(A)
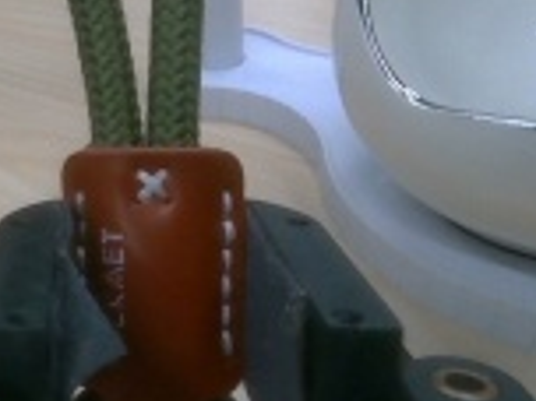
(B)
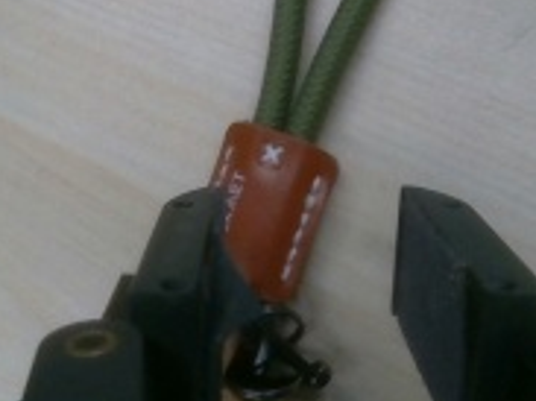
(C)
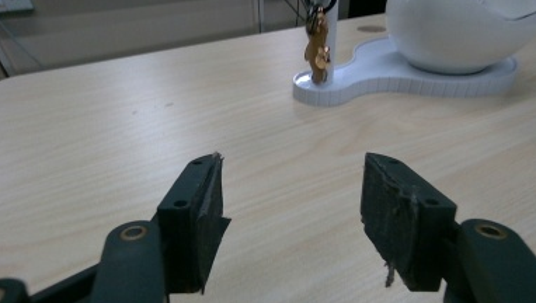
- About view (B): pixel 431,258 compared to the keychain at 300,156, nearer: Pixel 431,258
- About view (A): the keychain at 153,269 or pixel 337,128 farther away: Pixel 337,128
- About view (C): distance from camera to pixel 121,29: 53.4 inches
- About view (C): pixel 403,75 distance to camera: 11.6 inches
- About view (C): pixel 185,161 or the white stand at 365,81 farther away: The white stand at 365,81
